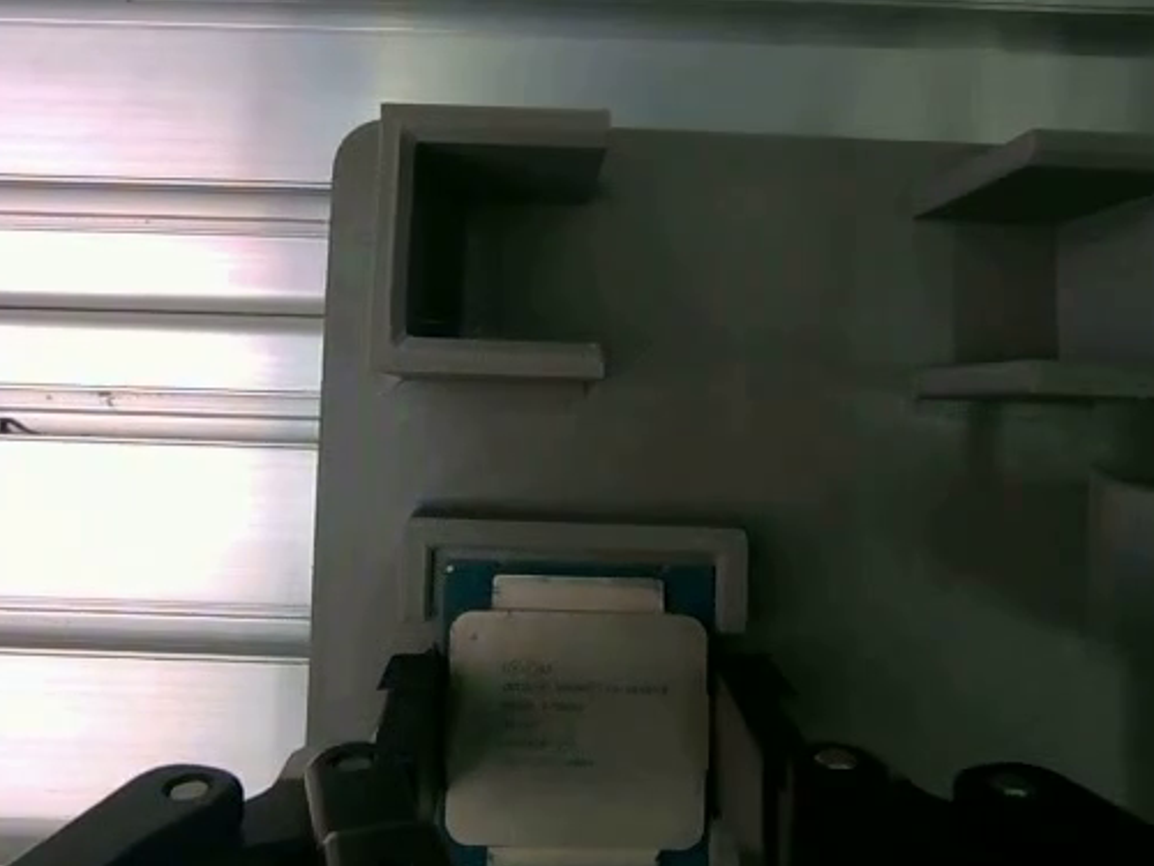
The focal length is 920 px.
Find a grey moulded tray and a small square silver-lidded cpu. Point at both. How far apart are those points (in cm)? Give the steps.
Grey moulded tray: at (1106, 245), depth ≈ 15.3 cm
Small square silver-lidded cpu: at (578, 747), depth ≈ 14.3 cm
Offset in the image plane ≈ 12.0 cm
Depth offset = 15.3 - 14.3 = 1.0 cm
Distance = √(offset in the image plane² + depth offset²) = √(12.0² + 1.0²) = 12.0 cm
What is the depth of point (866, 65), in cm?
17.6
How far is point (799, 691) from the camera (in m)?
0.165
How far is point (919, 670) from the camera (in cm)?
16.4
